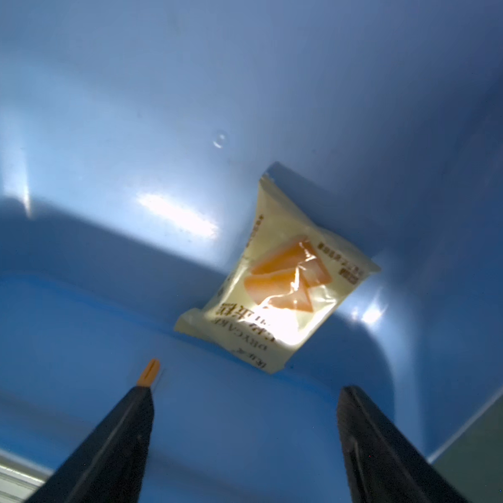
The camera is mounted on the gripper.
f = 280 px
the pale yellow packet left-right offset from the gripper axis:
right by 25mm
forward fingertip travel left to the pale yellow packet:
49mm
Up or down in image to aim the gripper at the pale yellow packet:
up
